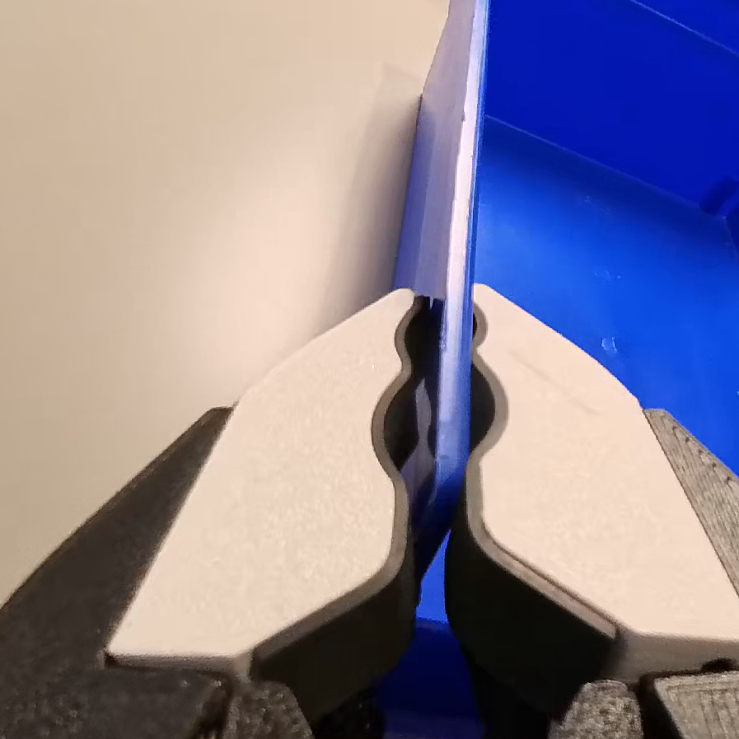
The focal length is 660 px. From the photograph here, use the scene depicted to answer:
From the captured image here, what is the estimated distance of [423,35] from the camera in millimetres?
354

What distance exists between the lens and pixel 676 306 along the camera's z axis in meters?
0.29

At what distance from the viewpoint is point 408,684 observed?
5.80 inches

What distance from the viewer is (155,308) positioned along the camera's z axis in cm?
21.1

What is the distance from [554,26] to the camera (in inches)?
11.42

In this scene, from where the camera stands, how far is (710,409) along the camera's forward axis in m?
0.26

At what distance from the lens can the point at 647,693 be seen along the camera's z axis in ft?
0.20
